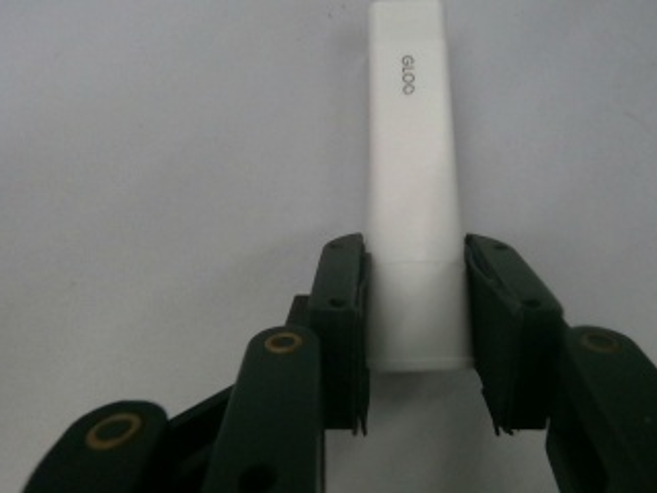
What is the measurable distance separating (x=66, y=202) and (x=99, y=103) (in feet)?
0.097

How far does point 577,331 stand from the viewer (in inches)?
2.59

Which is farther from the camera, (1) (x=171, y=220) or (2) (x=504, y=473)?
(1) (x=171, y=220)

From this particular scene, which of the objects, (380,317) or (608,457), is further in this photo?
(380,317)

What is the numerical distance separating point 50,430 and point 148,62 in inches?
3.94

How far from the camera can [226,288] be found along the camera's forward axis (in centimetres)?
11.6

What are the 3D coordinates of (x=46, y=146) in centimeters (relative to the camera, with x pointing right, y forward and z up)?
(-7.7, 12.9, 2.7)

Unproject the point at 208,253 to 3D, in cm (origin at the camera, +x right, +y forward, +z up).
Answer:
(-3.1, 11.8, -0.2)

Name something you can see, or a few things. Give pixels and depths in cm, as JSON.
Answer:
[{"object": "white rectangular block", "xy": [411, 185], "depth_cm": 8.4}]

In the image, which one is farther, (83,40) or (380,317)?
(83,40)

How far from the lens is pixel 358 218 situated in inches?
4.60

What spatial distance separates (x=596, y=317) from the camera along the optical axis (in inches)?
4.14

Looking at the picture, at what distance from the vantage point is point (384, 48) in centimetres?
9.2

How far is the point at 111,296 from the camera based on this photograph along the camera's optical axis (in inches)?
4.63

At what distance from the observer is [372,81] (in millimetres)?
92

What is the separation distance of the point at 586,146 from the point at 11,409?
0.160m

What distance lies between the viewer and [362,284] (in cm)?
7.9

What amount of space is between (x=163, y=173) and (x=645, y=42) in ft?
0.468
